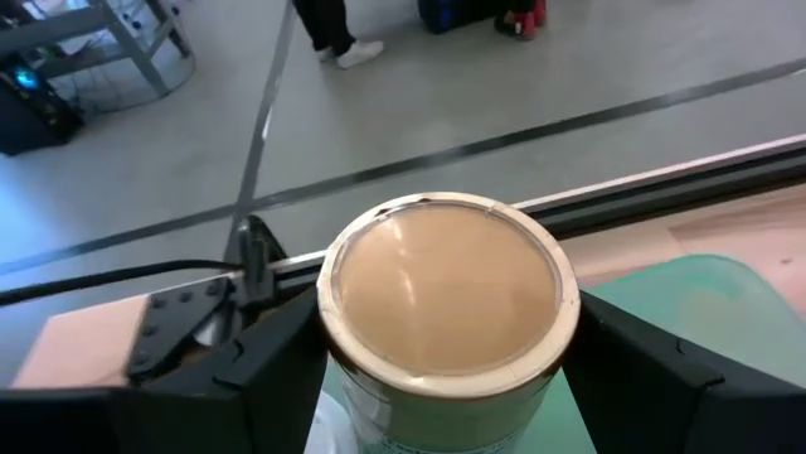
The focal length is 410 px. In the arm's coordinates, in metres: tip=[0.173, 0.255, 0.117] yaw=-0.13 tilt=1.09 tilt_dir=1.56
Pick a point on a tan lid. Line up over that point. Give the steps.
Tan lid: pixel (438, 293)
Going straight down, the gripper lands at: (444, 302)
Error right in the picture: about 0.001 m
Error up in the picture: about -0.009 m (measured parallel to the ground, though from here the point appears above the landing spot)
Picture right, in the arm's axes = (cos(yaw), sin(yaw)) = (cos(-0.13), sin(-0.13)) = (0.992, -0.130)
Picture up, in the arm's axes = (-sin(yaw), cos(yaw)) = (0.130, 0.992)
Move = error right * picture right + error up * picture up = 0.001 * (0.992, -0.130) + (-0.009) * (0.130, 0.992) = (0.000, -0.009) m
Goal = tip + move = (0.173, 0.255) + (0.000, -0.009) = (0.173, 0.246) m
Length of the move = sqrt(0.000^2 + (-0.009)^2) = 0.009 m
Lined up already (within 0.02 m)? 0.009 < 0.02, so yes
